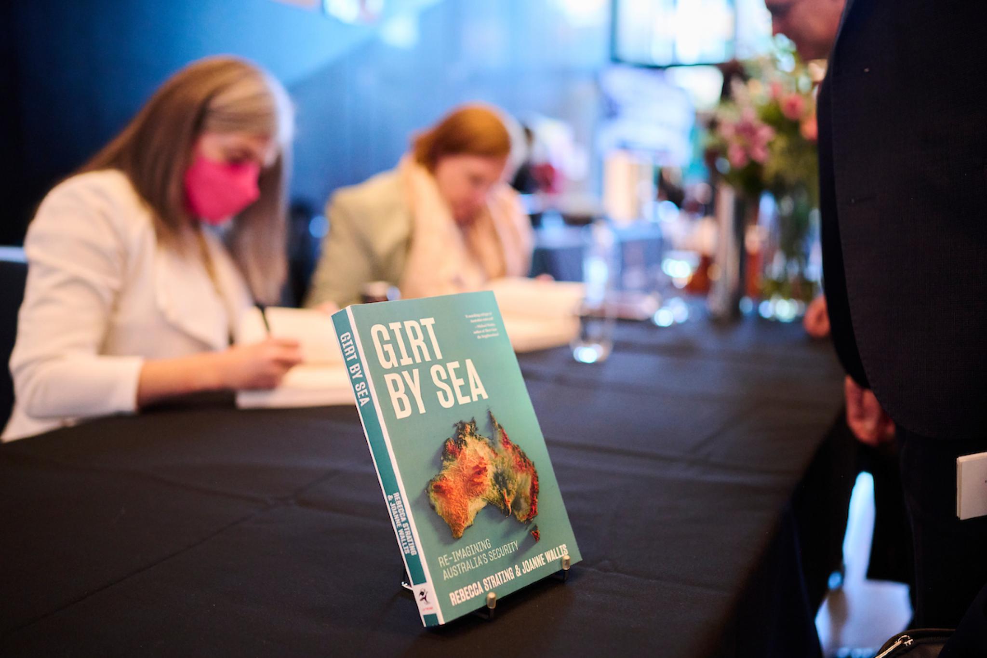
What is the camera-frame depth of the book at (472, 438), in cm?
56.3
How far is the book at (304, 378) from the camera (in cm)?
122.8
